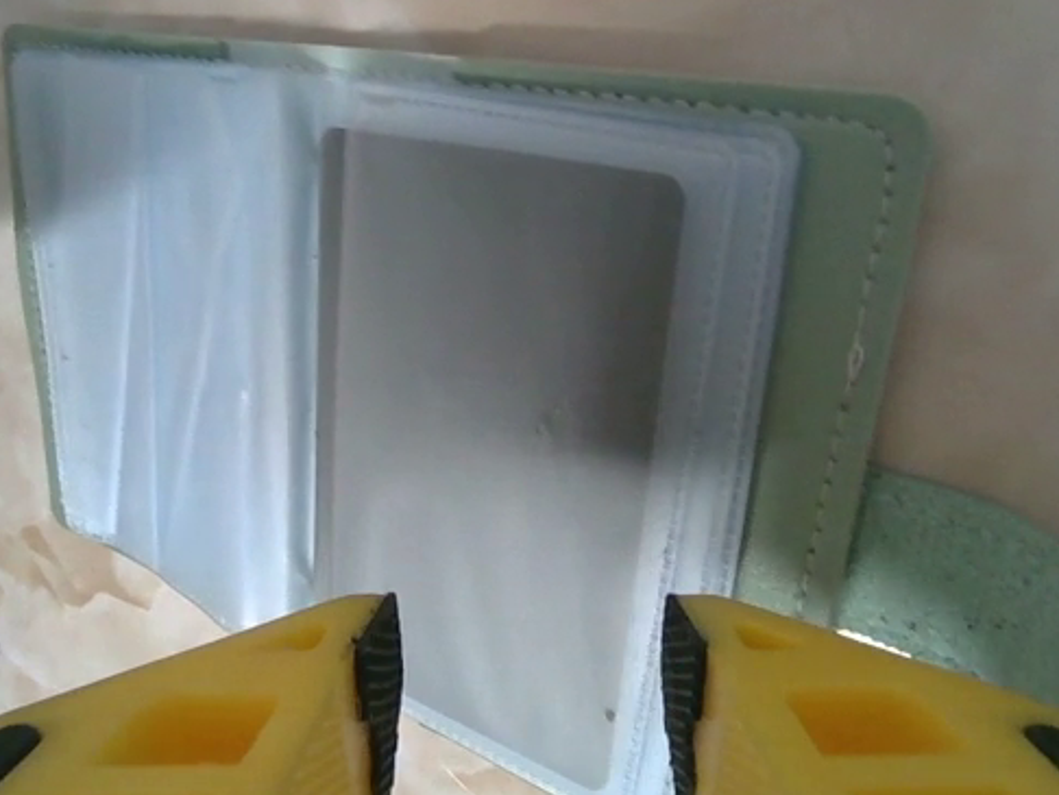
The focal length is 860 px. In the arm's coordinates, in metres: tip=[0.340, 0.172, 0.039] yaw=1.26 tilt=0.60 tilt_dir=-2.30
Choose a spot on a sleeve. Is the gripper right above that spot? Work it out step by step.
Sleeve: pixel (484, 434)
Spot straight below the gripper: (616, 556)
Error right in the picture: about -0.020 m
Error up in the picture: about 0.014 m
Picture right, in the arm's axes = (cos(yaw), sin(yaw)) = (cos(1.26), sin(1.26)) = (0.306, 0.952)
Picture up, in the arm's axes = (-sin(yaw), cos(yaw)) = (-0.952, 0.306)
Move = error right * picture right + error up * picture up = -0.020 * (0.306, 0.952) + 0.014 * (-0.952, 0.306) = (-0.019, -0.015) m
New position = tip + move = (0.340, 0.172) + (-0.019, -0.015) = (0.321, 0.157) m
Length of the move = sqrt((-0.019)^2 + (-0.015)^2) = 0.024 m
Lined up (within 0.02 m)? 0.024 >= 0.02, so no
